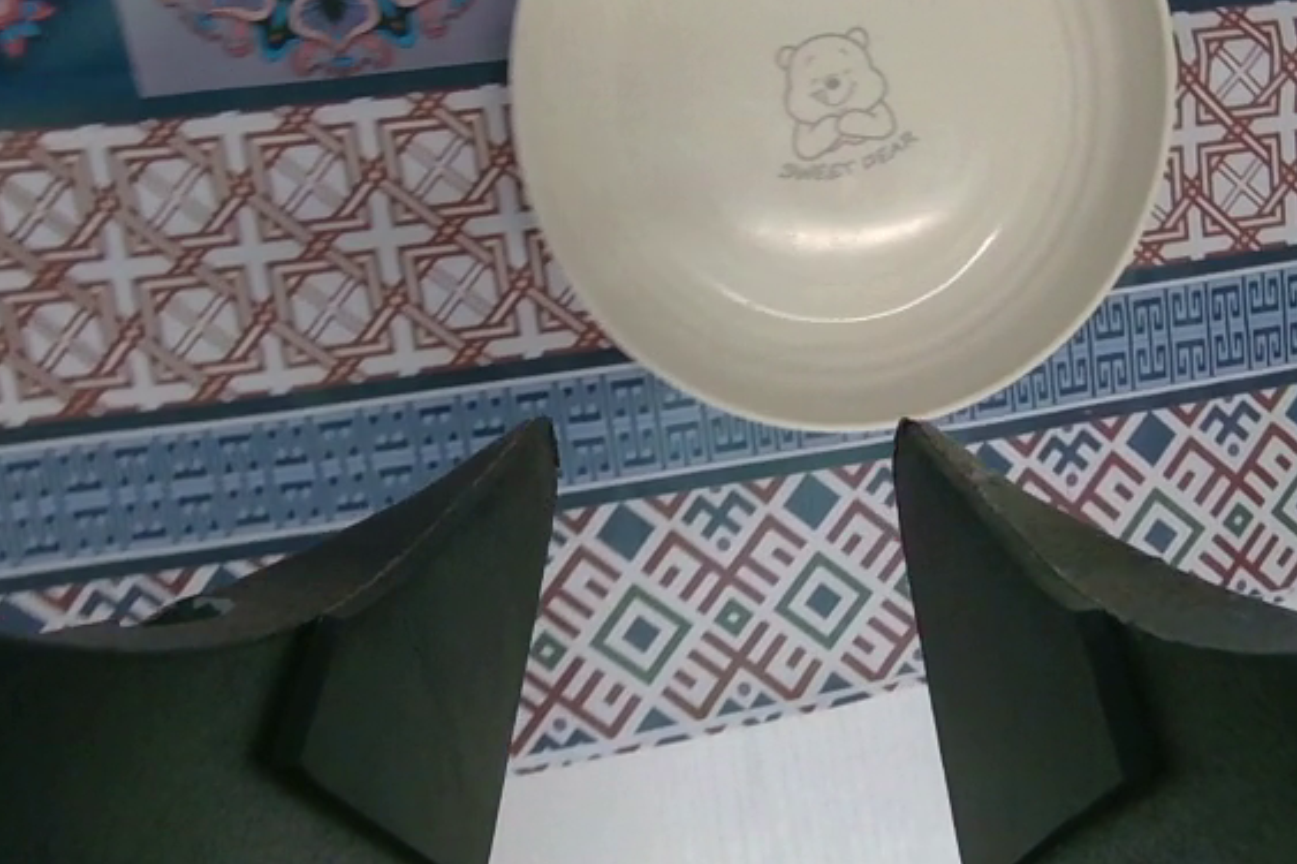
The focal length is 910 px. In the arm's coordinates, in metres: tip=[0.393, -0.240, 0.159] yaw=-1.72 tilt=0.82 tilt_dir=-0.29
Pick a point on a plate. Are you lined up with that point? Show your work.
Plate: at (844, 42)
Going straight down, the gripper lands at: (669, 363)
Error right in the image ≈ 0.057 m
Error up in the image ≈ 0.098 m
Image right, in the arm's axes = (cos(yaw), sin(yaw)) = (cos(-1.72), sin(-1.72)) = (-0.149, -0.989)
Image up, in the arm's axes = (-sin(yaw), cos(yaw)) = (0.989, -0.149)
Move = error right × image right + error up × image up = 0.057 × (-0.149, -0.989) + 0.098 × (0.989, -0.149) = (0.088, -0.071) m
Target = tip + move = (0.393, -0.240) + (0.088, -0.071) = (0.481, -0.311) m
Length of the move = √(0.088² + (-0.071)²) = 0.113 m
Lined up (within 0.02 m)? 0.113 ≥ 0.02, so no
